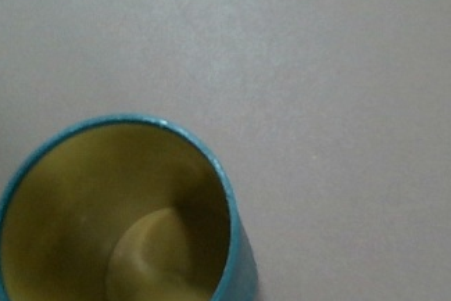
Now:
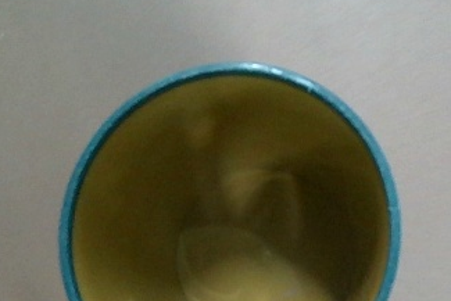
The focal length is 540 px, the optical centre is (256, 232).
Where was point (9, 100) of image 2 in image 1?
out of view
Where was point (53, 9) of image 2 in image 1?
[10, 47]
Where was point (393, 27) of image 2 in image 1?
[334, 0]
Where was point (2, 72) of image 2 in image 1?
out of view
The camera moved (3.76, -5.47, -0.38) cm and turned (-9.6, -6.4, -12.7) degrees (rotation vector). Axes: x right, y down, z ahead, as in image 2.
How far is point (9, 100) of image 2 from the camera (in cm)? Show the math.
Match in image 1: out of view, so can't triangulate
Depth by eye ≈ 29.1 cm
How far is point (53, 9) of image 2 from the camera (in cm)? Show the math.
Match in image 1: (10, 47)
Lens distortion: small
With the camera's turn undone = (10, 47) rotated by (9.6, 6.4, 12.7) degrees = (120, -97)
Shift in y = -97 − 9 = -106 px
Pixels from centre = -97 − 232 = -329 px
Depth = (focal length × move down − pixels from centre × move ahead) / shift = (540 × (-5.47) − (-329) × (-0.38)) / (-106) = (-2953.8 − 125.02) / (-106) = -3078.82 / (-106) = 29.0 cm
